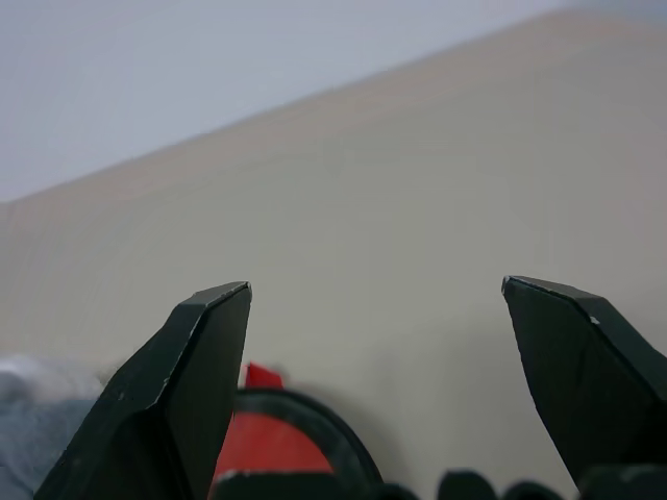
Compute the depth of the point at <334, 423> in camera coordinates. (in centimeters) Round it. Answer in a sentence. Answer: Relative to the camera, the point at <334, 423> sits at a depth of 18 cm.
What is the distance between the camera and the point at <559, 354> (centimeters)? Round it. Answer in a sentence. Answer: The point at <559, 354> sits 8 cm from the camera.
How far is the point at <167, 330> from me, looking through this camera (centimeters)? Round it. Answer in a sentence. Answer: The point at <167, 330> is at a depth of 7 cm.
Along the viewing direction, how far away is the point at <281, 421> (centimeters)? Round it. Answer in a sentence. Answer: Looking through the camera, the point at <281, 421> is about 19 cm away.
